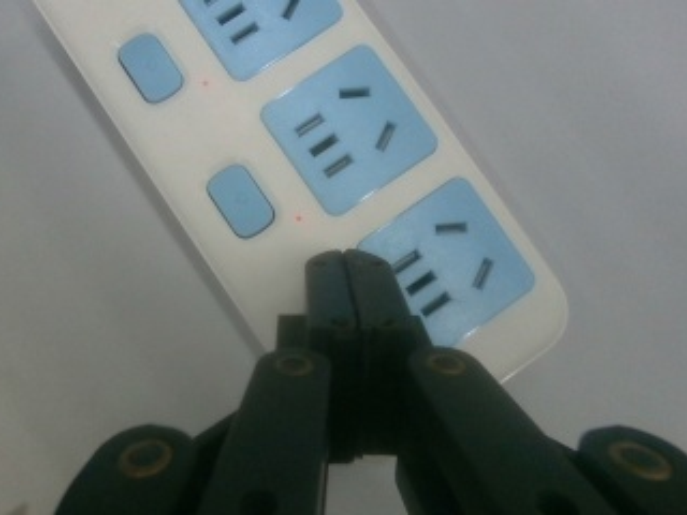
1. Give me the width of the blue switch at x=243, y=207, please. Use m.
roughly 0.011 metres
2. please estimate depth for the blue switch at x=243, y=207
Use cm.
roughly 11.7 centimetres
